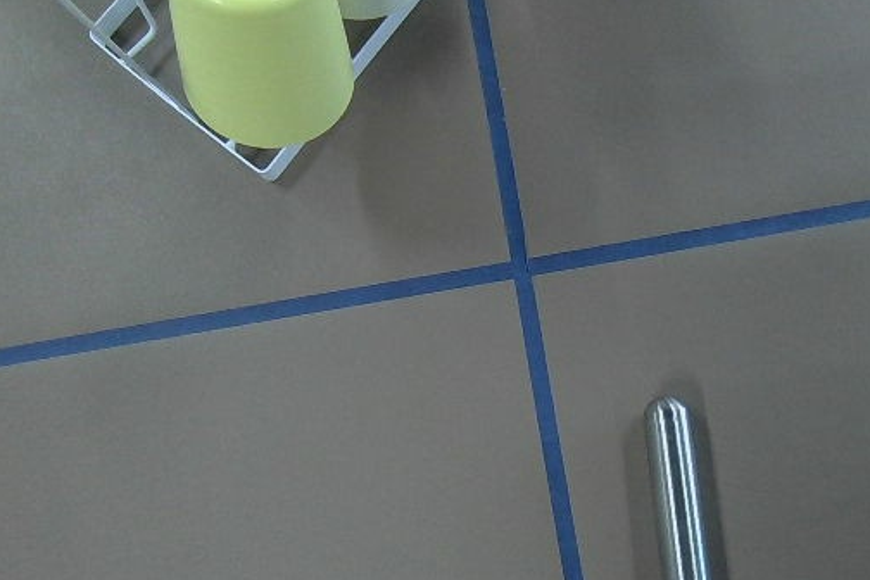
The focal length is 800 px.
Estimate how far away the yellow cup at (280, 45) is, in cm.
32.3
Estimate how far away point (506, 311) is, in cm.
43.4
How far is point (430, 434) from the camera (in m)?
0.43
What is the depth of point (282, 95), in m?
0.33
